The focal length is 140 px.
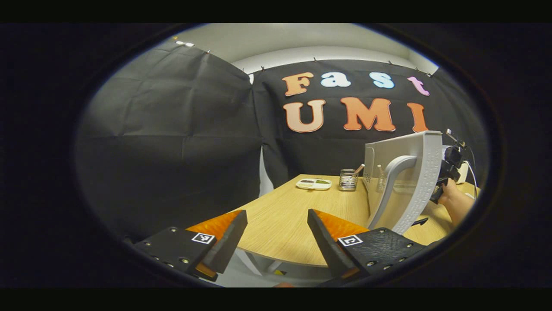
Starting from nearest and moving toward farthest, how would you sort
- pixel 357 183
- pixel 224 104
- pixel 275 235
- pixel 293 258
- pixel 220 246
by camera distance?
pixel 220 246 < pixel 293 258 < pixel 275 235 < pixel 357 183 < pixel 224 104

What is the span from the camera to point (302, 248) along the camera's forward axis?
21.2cm

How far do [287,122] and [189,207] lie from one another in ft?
3.217

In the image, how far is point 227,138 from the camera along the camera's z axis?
3.041 ft

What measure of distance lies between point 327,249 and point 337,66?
4.427 feet

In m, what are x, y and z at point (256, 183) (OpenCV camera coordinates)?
(-0.184, 0.270, 1.205)

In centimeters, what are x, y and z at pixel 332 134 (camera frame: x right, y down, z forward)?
(40.2, -18.5, 92.1)

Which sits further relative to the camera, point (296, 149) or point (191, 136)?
point (296, 149)

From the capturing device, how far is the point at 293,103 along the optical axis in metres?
1.050

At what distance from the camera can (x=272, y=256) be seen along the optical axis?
189mm

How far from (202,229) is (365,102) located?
1120 millimetres

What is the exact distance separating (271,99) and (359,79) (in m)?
0.819

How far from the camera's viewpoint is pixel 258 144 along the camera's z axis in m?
1.245

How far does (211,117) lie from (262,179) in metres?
0.769

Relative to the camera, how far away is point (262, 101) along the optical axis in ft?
3.842

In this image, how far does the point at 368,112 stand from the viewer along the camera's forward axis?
0.770 m

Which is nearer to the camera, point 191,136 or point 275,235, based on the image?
point 275,235

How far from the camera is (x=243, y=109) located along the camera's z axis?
3.538 ft

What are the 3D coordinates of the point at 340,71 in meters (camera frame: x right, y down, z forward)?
(0.538, -0.818, 0.859)

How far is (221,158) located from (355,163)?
0.931m

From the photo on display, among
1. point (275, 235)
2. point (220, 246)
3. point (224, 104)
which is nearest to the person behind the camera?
point (220, 246)

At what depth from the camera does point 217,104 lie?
843 millimetres

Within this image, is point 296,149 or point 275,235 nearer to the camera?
point 275,235
